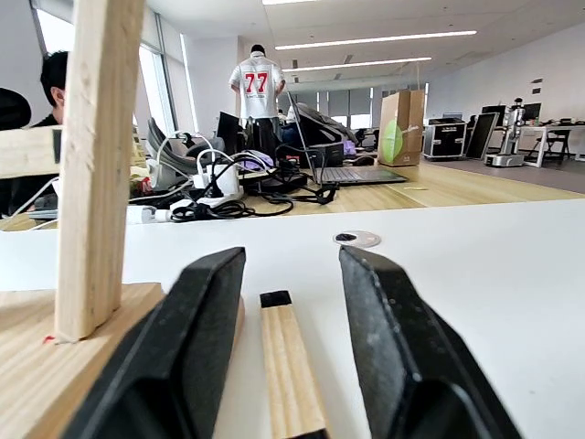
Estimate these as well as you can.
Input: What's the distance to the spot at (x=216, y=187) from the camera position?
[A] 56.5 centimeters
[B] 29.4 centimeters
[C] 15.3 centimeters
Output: A
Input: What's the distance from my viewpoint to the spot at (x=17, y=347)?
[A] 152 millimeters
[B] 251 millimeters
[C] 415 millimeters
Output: A
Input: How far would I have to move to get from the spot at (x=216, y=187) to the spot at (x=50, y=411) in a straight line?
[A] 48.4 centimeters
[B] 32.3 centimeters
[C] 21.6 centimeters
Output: A
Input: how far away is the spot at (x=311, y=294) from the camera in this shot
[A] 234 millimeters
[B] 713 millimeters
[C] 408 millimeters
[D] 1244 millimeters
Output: A
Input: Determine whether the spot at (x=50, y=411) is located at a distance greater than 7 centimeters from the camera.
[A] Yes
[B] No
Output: A
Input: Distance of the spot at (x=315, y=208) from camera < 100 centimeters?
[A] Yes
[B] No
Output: A
